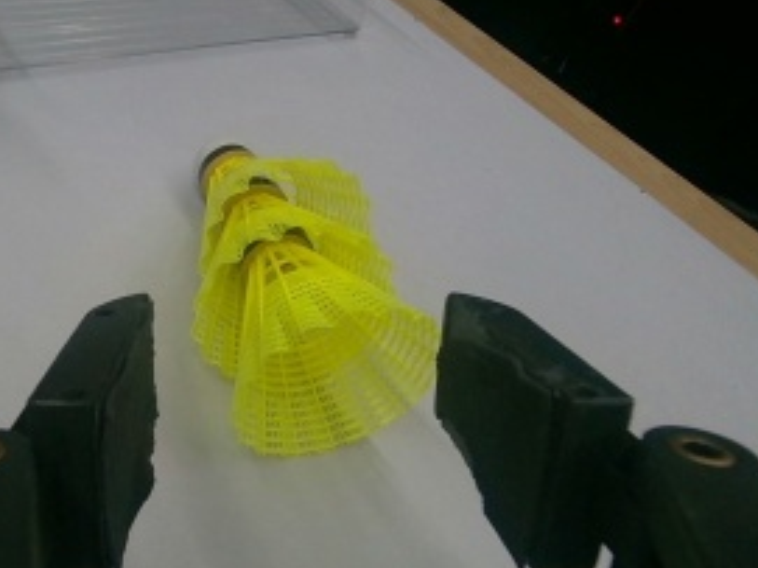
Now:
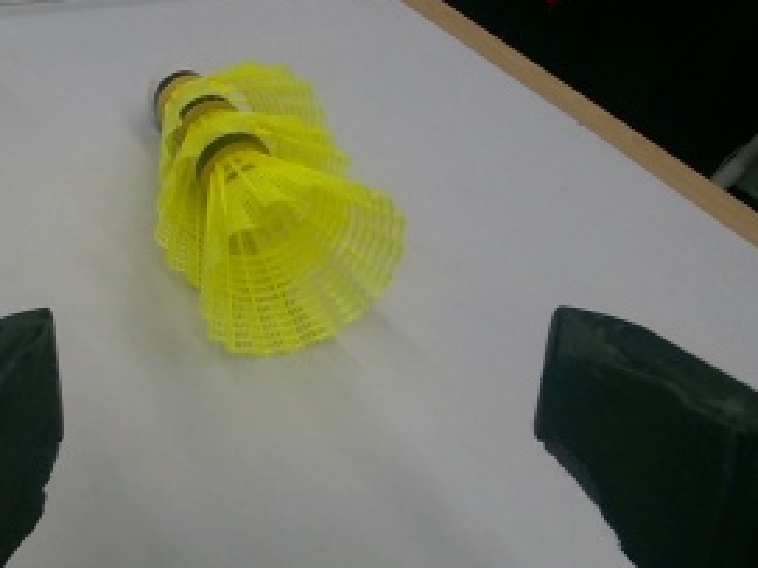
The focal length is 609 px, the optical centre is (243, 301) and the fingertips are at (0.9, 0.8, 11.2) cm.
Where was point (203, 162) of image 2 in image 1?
[245, 254]
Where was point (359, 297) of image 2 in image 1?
[395, 400]
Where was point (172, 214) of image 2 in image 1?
[209, 304]
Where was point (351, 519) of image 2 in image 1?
out of view
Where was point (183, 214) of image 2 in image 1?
[221, 300]
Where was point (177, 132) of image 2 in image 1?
[221, 222]
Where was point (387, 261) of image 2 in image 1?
[426, 368]
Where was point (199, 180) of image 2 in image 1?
[240, 267]
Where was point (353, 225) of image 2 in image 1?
[393, 329]
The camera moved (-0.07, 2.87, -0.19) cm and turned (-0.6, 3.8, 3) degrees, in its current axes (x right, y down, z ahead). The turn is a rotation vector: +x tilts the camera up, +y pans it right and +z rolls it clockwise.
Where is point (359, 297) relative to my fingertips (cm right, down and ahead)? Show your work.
Same point in image 1: (395, 400)
Lens distortion: small
Corrected for the turn = (395, 400) rotated by (0.6, -3.8, -3) degrees = (357, 385)
Parallax in y = 385 - 297 = 88 px
Pixels from centre = 385 - 301 = 84 px
Depth = (focal length · move down - pixels from centre · move ahead) / parallax = (609 · 2.87 - 84 · (-0.19)) / 88 = (1747.83 - (-15.96)) / 88 = 1763.79 / 88 = 20.0 cm
Right of the camera = (x - centre x) · depth / focal length = (359 - 243) · 20.0 / 609 = 3.8 cm
Down from the camera = (y - centre y) · depth / focal length = (297 - 301) · 20.0 / 609 = -0.1 cm
Offset = (right, down, depth) - fingertips = (3.8, -0.1, 20.0) - (0.9, 0.8, 11.2) = (2.9, -0.9, 8.8) cm
Would the fingertips close on that exact spot? no
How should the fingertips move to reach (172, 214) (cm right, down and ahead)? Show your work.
Same point in image 1: (209, 304)
Lens distortion: small
Corrected for the turn = (209, 304) rotated by (0.6, -3.8, -3) degrees = (168, 300)
Parallax in y = 300 - 214 = 86 px
Pixels from centre = 300 - 301 = -1 px
Depth = (focal length · move down - pixels from centre · move ahead) / parallax = (609 · 2.87 - (-1) · (-0.19)) / 86 = (1747.83 - 0.19) / 86 = 1747.64 / 86 = 20.3 cm
Right of the camera = (x - centre x) · depth / focal length = (172 - 243) · 20.3 / 609 = -2.4 cm
Down from the camera = (y - centre y) · depth / focal length = (214 - 301) · 20.3 / 609 = -2.9 cm
Offset = (right, down, depth) - fingertips = (-2.4, -2.9, 20.3) - (0.9, 0.8, 11.2) = (-3.3, -3.7, 9.1) cm
Would the fingertips close on that exact spot? no
